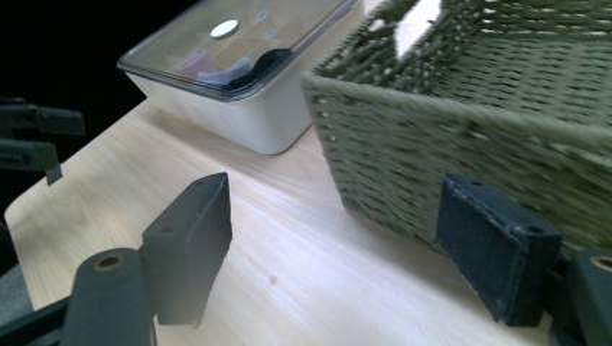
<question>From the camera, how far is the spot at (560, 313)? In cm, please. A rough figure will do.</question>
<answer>The camera is 6cm from the spot at (560, 313).</answer>
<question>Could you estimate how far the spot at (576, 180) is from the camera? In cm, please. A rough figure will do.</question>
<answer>It's 11cm away.</answer>
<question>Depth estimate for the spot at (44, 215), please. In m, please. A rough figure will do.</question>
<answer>Close to 0.37m.</answer>
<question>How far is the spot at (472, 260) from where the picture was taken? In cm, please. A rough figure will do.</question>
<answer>Somewhere near 8cm.</answer>
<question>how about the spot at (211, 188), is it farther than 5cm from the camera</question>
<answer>Yes</answer>
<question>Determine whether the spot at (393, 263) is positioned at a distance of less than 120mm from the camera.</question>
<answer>No</answer>
